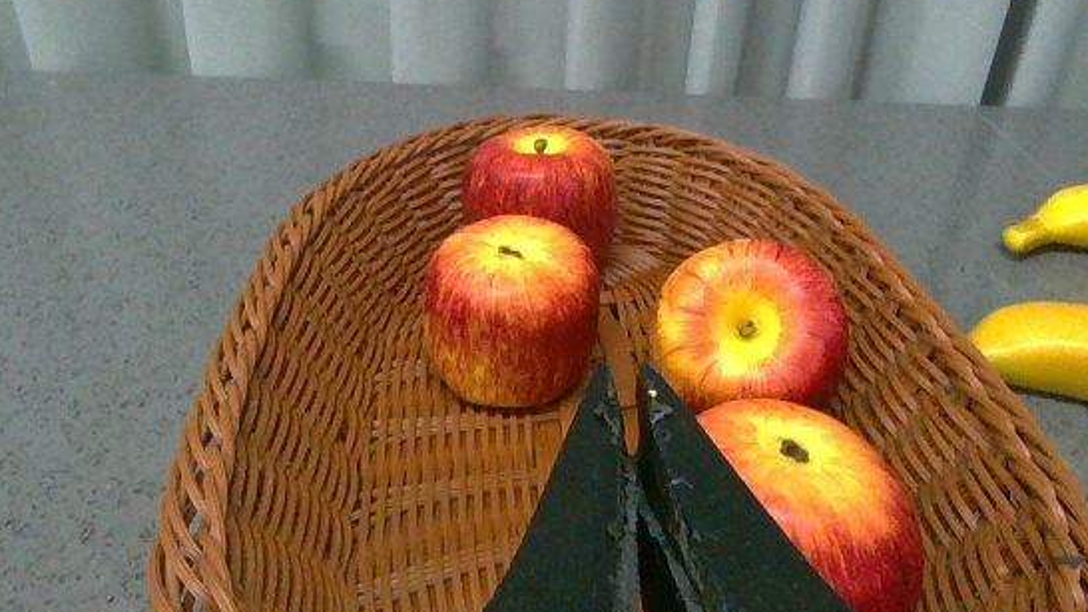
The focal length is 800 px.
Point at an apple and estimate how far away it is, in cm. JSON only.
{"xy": [511, 280], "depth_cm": 27.6}
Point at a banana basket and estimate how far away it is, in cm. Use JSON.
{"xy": [347, 505], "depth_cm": 25.7}
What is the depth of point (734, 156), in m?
0.379
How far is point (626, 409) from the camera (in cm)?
8.5
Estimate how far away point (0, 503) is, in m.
0.274
